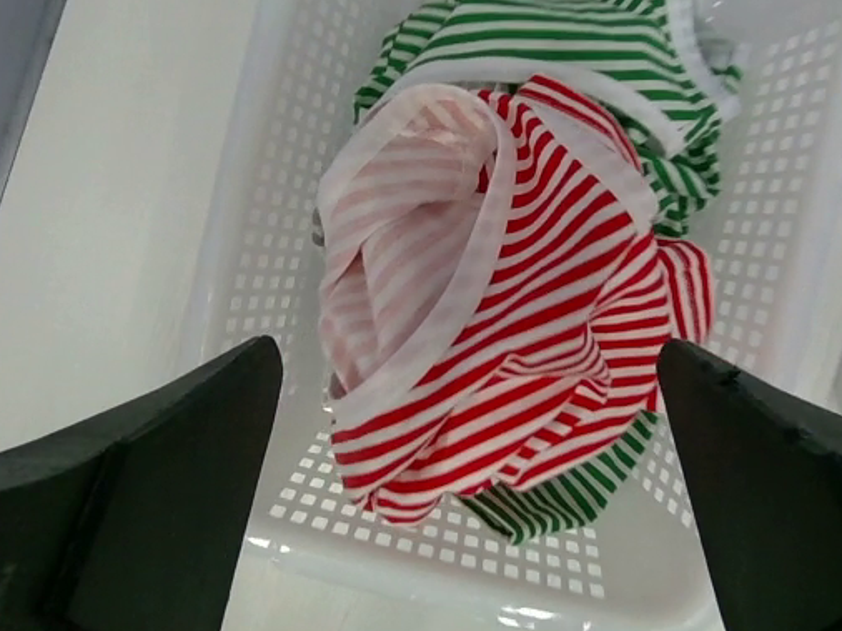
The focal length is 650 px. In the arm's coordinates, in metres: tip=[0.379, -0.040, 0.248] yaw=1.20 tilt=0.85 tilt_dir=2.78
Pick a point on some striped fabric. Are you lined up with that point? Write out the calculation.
Striped fabric: pixel (523, 367)
Where the gripper would land, going straight down: (478, 325)
Error right in the picture ≈ 0.015 m
Error up in the picture ≈ -0.014 m
Picture right, in the arm's axes = (cos(yaw), sin(yaw)) = (cos(1.20), sin(1.20)) = (0.362, 0.932)
Picture up, in the arm's axes = (-sin(yaw), cos(yaw)) = (-0.932, 0.362)
Move = error right · picture right + error up · picture up = 0.015 · (0.362, 0.932) + (-0.014) · (-0.932, 0.362) = (0.018, 0.009) m
New position = tip + move = (0.379, -0.040) + (0.018, 0.009) = (0.397, -0.031) m
Length of the move = √(0.018² + 0.009²) = 0.02012 m
Lined up (within 0.02 m)? 0.02012 ≥ 0.02, so no
